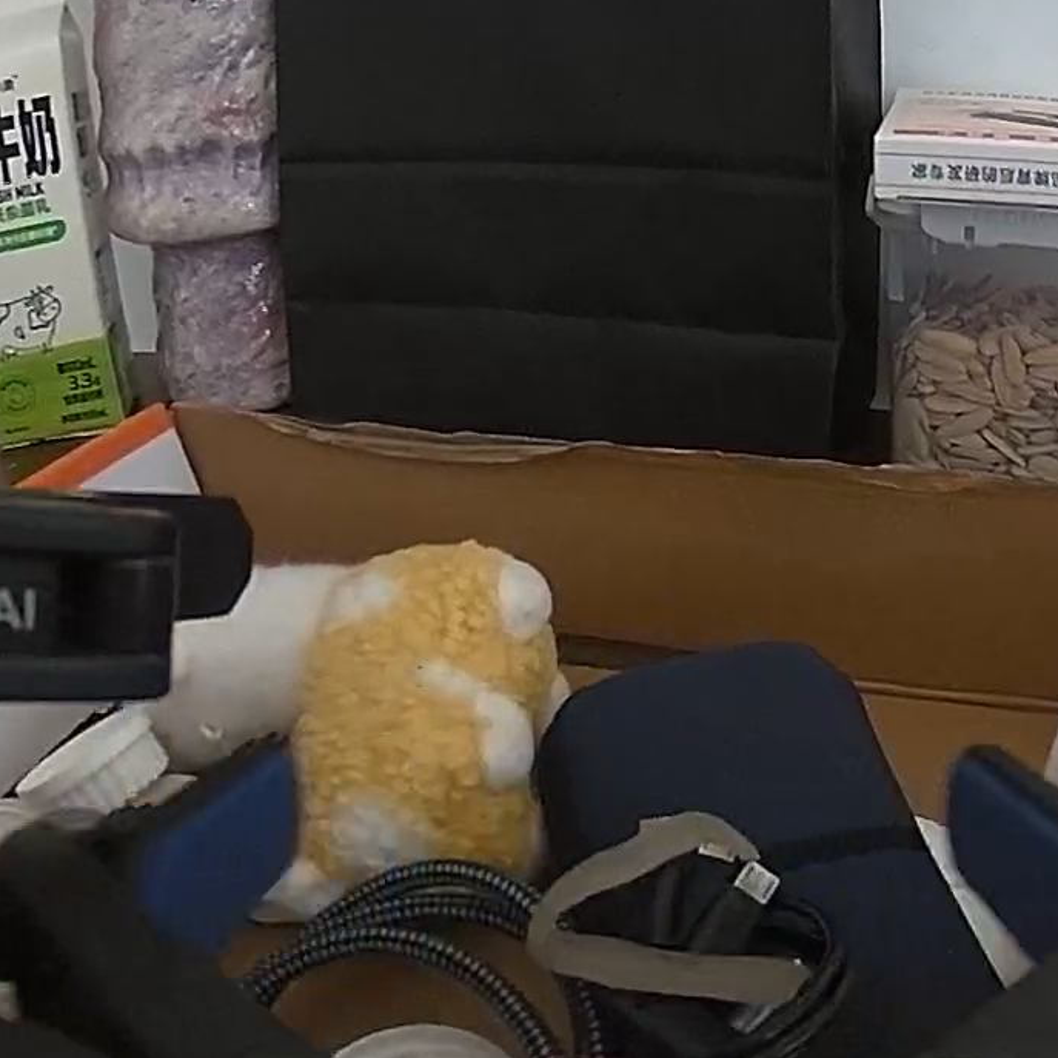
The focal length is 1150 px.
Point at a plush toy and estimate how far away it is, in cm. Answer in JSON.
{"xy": [433, 686], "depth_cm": 23.8}
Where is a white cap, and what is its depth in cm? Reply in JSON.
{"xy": [116, 756], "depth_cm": 25.8}
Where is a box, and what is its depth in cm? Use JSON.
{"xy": [13, 123], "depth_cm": 47.2}
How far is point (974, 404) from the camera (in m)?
0.413
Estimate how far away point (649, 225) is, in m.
0.439
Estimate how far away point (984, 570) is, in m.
0.297
